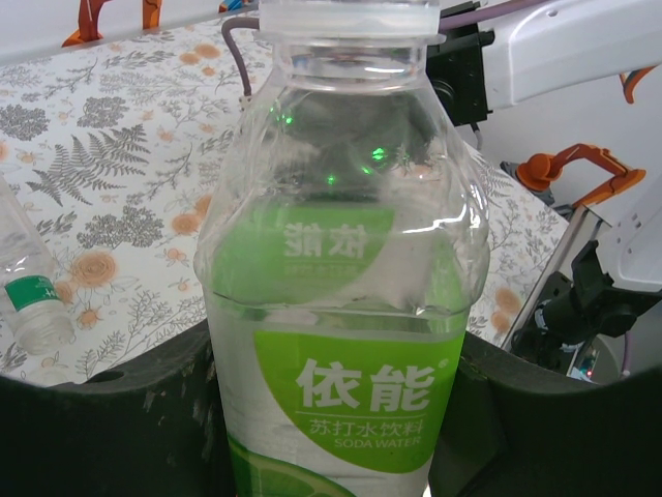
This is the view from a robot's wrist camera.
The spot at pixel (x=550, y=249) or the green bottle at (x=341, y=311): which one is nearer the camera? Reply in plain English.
Of the spot at pixel (x=550, y=249) and the green bottle at (x=341, y=311), the lower depth value goes to the green bottle at (x=341, y=311).
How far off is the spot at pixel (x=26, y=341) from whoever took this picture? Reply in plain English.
The distance from the camera to the spot at pixel (x=26, y=341) comes out to 31.9 cm.
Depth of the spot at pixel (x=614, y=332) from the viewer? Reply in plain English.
Measured from the camera, the spot at pixel (x=614, y=332) is 45.2 cm away.
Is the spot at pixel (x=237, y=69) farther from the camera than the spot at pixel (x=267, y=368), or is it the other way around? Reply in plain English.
Comparing the spot at pixel (x=237, y=69) with the spot at pixel (x=267, y=368), the object at greater depth is the spot at pixel (x=237, y=69).
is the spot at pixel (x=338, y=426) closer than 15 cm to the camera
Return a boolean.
True
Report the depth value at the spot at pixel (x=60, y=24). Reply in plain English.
The spot at pixel (x=60, y=24) appears at a camera distance of 58.1 cm.
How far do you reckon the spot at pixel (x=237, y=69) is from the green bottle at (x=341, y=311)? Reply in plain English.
The spot at pixel (x=237, y=69) and the green bottle at (x=341, y=311) sit about 68.2 cm from each other.
